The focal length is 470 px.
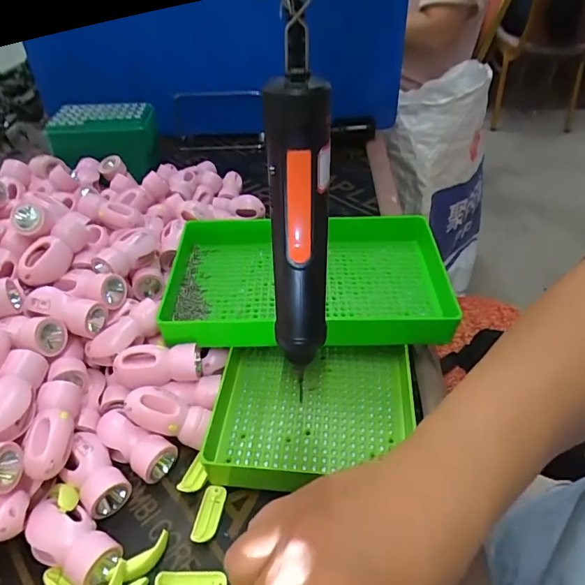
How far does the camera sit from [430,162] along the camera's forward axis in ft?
3.20

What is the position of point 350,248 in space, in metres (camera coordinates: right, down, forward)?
(0.060, -0.046, 0.482)

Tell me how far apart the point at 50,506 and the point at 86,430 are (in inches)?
2.32

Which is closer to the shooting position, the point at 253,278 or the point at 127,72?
the point at 253,278

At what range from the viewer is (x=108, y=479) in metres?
0.32

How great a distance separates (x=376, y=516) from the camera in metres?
0.22

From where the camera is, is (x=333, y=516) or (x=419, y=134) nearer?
(x=333, y=516)

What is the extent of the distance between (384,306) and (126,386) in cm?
23.0

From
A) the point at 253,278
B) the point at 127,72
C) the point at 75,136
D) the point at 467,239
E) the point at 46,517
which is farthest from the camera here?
the point at 467,239

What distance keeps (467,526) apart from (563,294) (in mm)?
182

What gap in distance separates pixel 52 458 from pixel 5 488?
30 mm

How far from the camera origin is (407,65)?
4.243ft

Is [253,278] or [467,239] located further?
[467,239]

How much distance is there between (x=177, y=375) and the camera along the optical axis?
1.221 ft

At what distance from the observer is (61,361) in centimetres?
35.7

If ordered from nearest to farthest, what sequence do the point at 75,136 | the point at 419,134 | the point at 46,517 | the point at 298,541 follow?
1. the point at 298,541
2. the point at 46,517
3. the point at 75,136
4. the point at 419,134

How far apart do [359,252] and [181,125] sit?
51.3 centimetres

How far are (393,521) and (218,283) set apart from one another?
0.930 ft

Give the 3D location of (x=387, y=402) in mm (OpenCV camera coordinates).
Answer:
(77, 89, 379)

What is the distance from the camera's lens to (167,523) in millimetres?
320

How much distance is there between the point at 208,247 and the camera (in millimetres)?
487

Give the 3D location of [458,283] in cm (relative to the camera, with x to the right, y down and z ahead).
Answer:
(42.9, -2.4, 120.8)

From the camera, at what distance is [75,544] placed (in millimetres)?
290
